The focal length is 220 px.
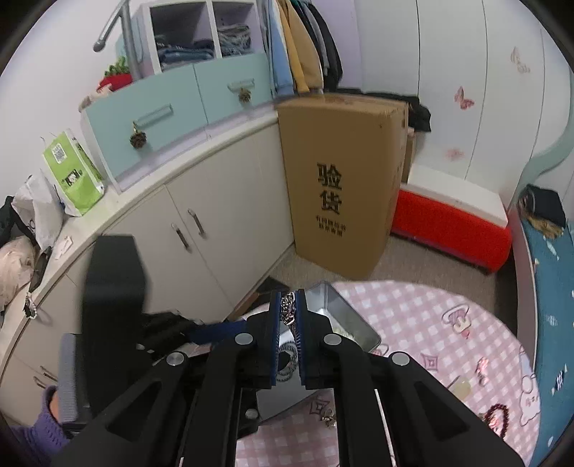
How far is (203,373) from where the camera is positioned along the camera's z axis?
66 mm

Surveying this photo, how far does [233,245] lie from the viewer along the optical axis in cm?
86.1

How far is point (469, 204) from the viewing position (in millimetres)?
847

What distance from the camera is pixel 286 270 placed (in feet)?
4.03

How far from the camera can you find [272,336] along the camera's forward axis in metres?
0.08

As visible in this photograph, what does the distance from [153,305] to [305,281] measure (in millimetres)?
763

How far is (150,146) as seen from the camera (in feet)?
1.75

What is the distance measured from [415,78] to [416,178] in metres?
0.59

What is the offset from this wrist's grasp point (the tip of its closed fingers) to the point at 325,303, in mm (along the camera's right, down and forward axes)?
(45, 41, 134)

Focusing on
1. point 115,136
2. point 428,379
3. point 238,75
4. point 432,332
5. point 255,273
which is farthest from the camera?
point 255,273

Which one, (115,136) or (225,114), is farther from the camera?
(225,114)

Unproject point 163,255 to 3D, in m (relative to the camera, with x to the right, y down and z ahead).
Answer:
(-0.382, 0.046, 0.604)

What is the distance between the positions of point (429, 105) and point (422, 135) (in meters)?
0.21

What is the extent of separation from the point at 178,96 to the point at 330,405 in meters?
0.81

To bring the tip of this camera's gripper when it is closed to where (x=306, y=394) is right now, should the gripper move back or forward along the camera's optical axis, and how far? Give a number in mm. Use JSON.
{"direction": "forward", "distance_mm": 74}

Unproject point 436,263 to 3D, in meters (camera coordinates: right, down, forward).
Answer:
(0.863, 0.134, 1.084)

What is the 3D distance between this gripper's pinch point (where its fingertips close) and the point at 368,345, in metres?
0.12

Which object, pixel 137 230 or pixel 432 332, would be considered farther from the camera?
pixel 137 230

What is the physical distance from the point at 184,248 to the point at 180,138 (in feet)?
1.20

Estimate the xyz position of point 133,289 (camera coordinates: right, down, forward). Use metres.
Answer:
(-0.055, 0.017, 0.064)

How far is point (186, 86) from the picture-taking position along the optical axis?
52.8cm

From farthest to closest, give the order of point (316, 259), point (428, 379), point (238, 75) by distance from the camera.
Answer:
point (316, 259) > point (238, 75) > point (428, 379)

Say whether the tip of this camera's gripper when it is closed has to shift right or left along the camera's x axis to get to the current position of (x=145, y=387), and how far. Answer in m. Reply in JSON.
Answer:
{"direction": "left", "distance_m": 0.048}

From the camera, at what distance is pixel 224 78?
2.029 ft

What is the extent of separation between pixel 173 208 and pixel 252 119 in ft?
1.67

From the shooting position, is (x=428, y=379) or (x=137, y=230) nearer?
(x=428, y=379)

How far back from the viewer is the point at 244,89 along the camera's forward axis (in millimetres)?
690
